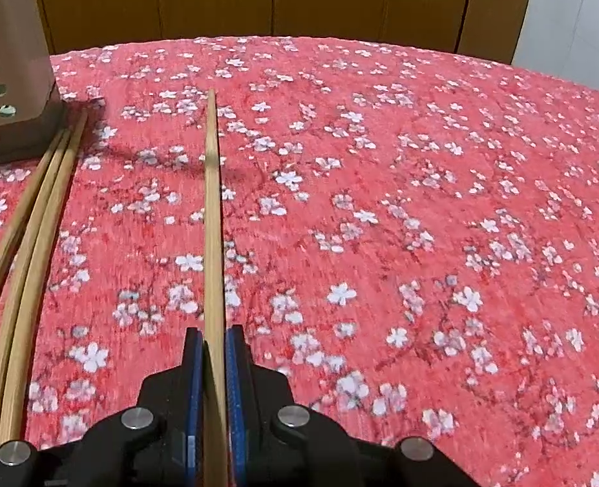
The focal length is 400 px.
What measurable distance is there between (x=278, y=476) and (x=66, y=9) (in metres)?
1.365

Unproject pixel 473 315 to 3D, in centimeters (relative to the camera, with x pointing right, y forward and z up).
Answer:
(7.1, 14.8, -2.8)

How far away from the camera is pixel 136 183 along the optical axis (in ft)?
0.565

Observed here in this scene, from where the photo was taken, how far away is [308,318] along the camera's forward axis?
0.139m

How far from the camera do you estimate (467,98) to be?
277 mm

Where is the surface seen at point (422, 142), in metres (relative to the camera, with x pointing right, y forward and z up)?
(0.074, 0.223, 0.058)

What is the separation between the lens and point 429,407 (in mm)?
122

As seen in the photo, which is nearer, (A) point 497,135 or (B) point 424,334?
(B) point 424,334

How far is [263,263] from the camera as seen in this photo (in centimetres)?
15.2

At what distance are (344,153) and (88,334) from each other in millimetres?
150

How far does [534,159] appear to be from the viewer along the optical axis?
0.776ft

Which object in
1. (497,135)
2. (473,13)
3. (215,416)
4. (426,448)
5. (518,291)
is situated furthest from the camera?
(473,13)

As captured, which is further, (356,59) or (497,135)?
(356,59)

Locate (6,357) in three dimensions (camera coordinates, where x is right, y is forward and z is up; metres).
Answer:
(-0.099, 0.106, -0.041)

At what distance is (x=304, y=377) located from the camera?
0.408 ft

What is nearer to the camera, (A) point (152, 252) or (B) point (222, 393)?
(B) point (222, 393)

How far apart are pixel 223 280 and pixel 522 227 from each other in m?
0.155

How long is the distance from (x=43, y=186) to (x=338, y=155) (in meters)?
0.148

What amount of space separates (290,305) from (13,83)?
166 mm

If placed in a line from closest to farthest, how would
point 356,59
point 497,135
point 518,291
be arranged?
point 518,291
point 497,135
point 356,59

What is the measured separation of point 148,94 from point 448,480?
0.803ft

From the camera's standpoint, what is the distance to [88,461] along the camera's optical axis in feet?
0.185

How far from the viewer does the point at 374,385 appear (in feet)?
0.412
